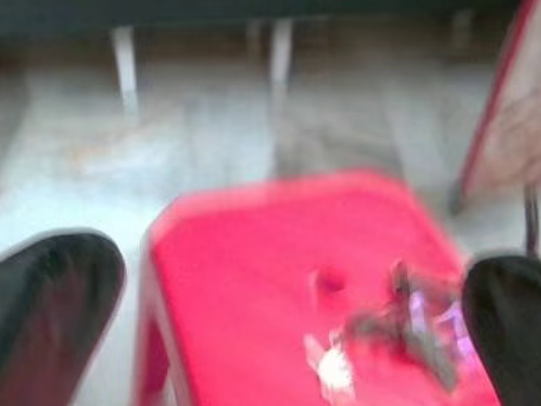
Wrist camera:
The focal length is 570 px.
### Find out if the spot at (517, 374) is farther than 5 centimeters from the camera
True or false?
True.

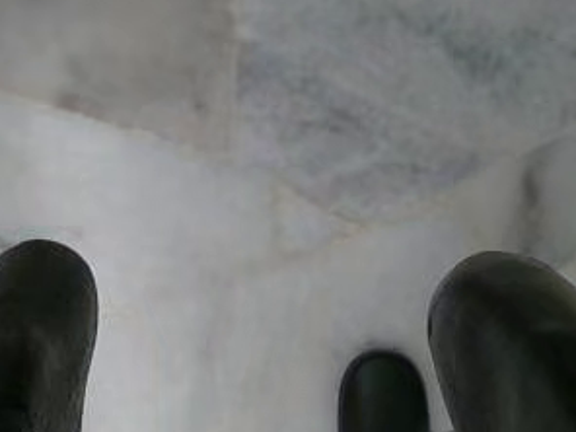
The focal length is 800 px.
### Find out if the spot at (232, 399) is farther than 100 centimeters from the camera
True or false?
False.

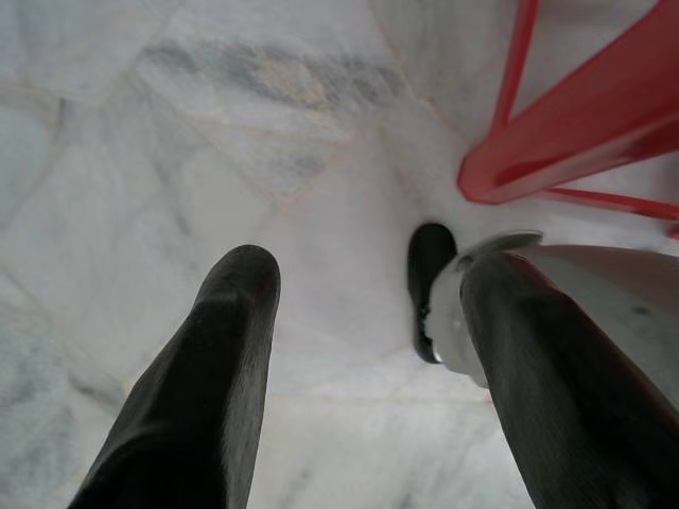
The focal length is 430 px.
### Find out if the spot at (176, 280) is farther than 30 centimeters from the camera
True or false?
True.

